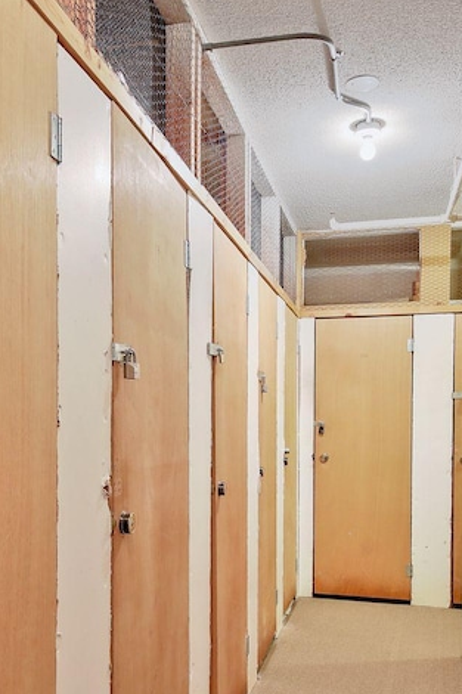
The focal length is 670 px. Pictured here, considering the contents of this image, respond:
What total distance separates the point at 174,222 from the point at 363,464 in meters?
3.20

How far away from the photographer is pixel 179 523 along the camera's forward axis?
211 cm

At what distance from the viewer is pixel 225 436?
2761 millimetres

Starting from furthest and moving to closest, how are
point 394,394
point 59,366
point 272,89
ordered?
1. point 394,394
2. point 272,89
3. point 59,366

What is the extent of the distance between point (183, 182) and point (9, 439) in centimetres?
136

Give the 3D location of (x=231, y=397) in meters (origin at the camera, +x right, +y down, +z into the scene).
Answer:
(-0.01, 0.23, 2.90)

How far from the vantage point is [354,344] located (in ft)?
16.4

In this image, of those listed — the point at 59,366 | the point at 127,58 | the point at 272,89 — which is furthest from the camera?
the point at 272,89

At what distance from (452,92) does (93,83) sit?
2193 mm

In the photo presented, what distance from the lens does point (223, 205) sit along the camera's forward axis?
3123 millimetres

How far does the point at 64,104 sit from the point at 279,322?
2.85 m

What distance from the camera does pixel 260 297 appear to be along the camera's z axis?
365cm

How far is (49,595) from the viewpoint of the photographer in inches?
49.4

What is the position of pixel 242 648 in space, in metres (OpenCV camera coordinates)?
(0.05, 1.39, 2.93)

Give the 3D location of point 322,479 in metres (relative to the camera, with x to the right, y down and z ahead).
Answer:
(0.67, 1.00, 4.96)

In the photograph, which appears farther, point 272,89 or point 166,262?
point 272,89

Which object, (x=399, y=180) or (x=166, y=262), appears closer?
(x=166, y=262)

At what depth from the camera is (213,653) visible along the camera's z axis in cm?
244

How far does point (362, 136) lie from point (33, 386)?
109 inches

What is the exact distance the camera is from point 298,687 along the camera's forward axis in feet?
10.2

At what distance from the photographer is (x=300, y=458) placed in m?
5.02

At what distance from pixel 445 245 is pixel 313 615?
2.77 m

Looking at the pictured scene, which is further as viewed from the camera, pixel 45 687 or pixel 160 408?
pixel 160 408
